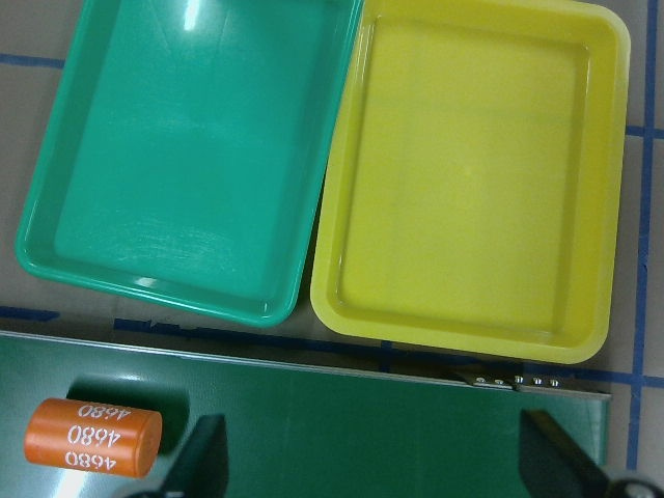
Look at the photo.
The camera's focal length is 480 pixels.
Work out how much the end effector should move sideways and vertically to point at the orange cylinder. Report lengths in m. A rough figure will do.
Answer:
0.20 metres left / 0.09 metres down
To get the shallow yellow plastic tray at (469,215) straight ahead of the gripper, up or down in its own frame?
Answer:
up
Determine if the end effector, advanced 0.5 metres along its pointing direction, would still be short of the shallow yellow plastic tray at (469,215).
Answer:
no
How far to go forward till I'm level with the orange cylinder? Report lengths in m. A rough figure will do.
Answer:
0.17 metres
